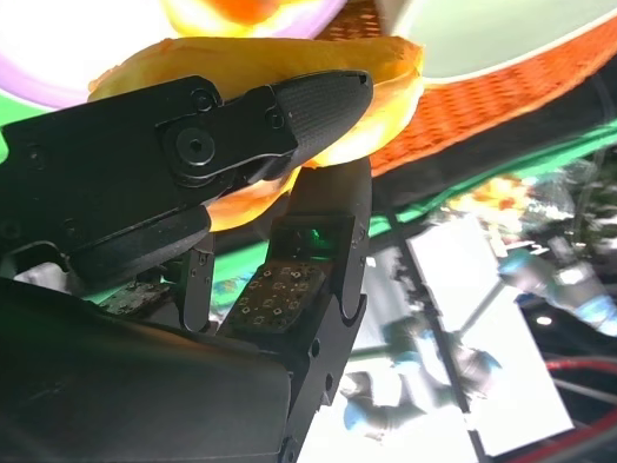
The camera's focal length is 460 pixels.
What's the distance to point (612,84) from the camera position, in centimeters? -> 88.4 cm
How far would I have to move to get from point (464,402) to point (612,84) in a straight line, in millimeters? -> 666 mm
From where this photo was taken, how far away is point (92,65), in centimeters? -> 24.9 cm
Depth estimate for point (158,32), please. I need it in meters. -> 0.252 m
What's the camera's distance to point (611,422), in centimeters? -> 371.3 cm
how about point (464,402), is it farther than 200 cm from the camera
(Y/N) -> N
